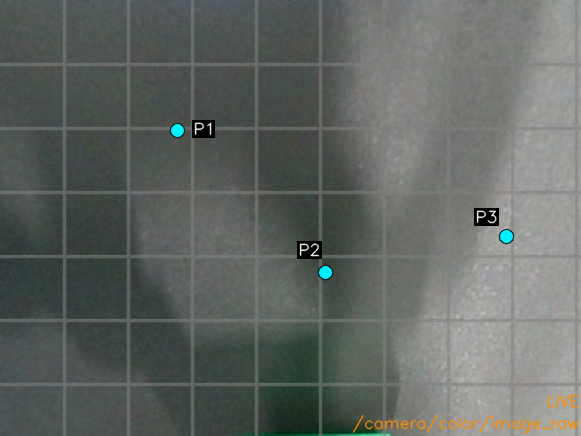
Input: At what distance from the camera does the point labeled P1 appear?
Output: 135 mm
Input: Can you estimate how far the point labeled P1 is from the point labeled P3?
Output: 67 mm
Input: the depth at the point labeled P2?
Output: 149 mm
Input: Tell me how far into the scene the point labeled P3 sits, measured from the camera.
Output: 144 mm
